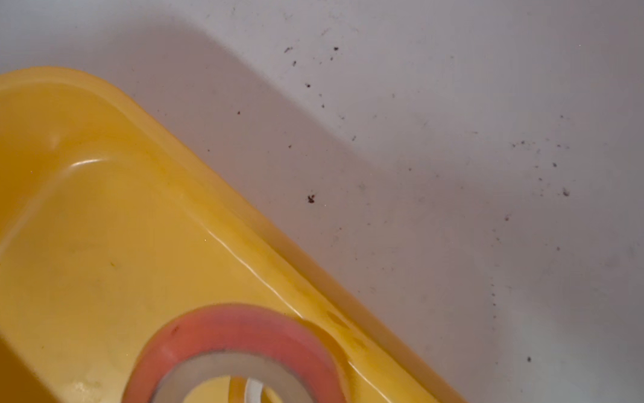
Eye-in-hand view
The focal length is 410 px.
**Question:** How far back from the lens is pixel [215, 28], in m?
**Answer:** ~0.199 meters

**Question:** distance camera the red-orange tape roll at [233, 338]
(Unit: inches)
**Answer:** ~3.4 inches

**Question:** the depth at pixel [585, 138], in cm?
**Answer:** ~21.8 centimeters

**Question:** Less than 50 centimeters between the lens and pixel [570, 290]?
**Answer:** yes

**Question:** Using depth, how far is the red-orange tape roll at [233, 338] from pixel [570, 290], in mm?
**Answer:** ~179 millimeters

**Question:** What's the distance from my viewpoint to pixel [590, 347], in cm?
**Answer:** ~20.8 centimeters

